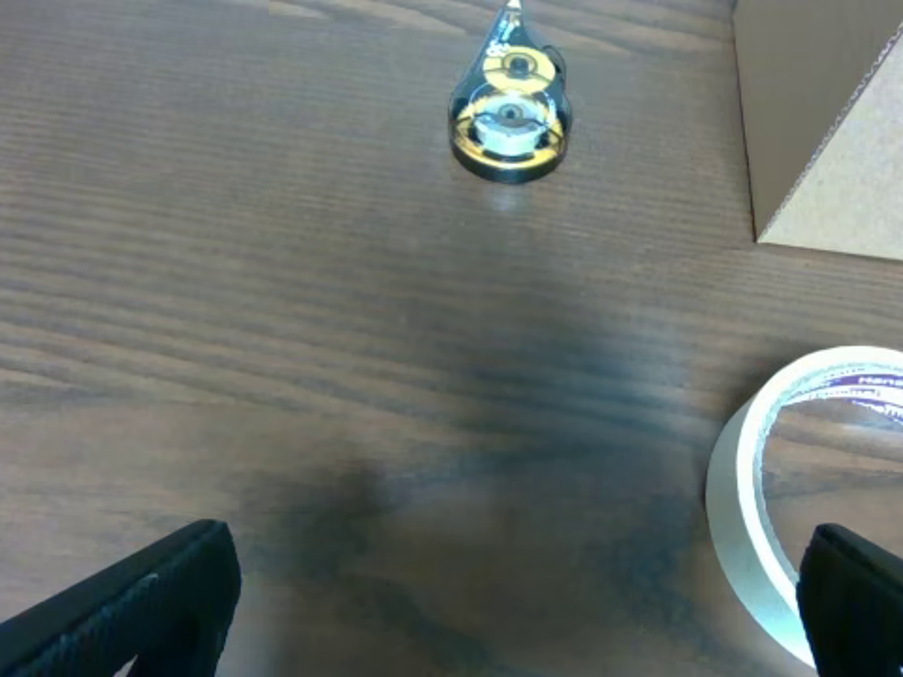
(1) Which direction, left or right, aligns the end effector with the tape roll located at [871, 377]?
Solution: right
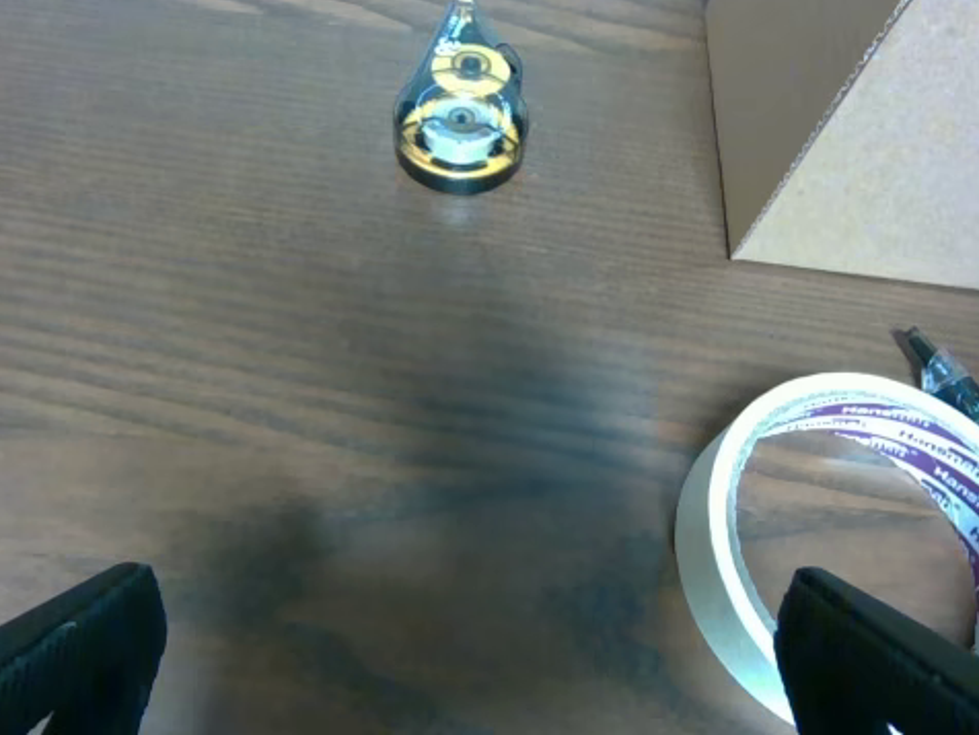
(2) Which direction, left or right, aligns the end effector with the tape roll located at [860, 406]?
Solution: right
